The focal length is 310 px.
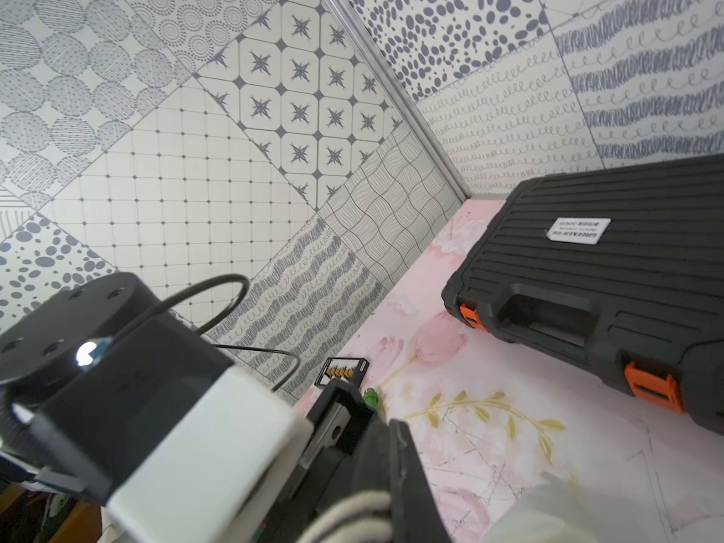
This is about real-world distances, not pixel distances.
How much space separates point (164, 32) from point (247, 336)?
0.585m

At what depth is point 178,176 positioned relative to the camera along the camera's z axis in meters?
0.639

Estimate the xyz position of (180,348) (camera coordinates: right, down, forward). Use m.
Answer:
(-0.040, 0.016, 0.072)

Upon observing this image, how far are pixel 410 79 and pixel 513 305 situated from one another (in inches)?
21.39

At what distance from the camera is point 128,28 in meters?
0.570

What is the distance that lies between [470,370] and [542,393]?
0.368 feet

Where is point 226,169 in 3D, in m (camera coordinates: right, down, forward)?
(-0.282, -0.201, 0.665)

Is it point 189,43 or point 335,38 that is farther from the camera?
point 335,38

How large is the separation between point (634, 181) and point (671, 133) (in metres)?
0.077

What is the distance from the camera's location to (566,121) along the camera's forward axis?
46.6 cm

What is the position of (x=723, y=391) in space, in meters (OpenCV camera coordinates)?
(0.268, 0.083, 0.207)

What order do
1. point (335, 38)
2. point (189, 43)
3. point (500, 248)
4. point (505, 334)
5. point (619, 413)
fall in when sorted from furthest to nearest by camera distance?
point (335, 38) → point (189, 43) → point (500, 248) → point (505, 334) → point (619, 413)

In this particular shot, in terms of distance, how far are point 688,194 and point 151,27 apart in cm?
85.7

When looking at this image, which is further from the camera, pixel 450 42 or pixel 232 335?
pixel 232 335

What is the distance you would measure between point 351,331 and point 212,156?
0.506 m

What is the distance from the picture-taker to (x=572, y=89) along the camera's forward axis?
0.422 metres

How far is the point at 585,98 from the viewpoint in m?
0.417

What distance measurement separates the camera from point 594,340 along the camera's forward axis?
28.8cm

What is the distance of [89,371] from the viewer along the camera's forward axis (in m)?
0.069

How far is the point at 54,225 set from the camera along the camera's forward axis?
59.2 centimetres

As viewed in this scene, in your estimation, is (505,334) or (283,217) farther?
(283,217)

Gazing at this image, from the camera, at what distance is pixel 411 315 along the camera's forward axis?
0.661 metres

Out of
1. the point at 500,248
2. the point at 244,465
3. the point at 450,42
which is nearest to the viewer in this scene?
the point at 244,465
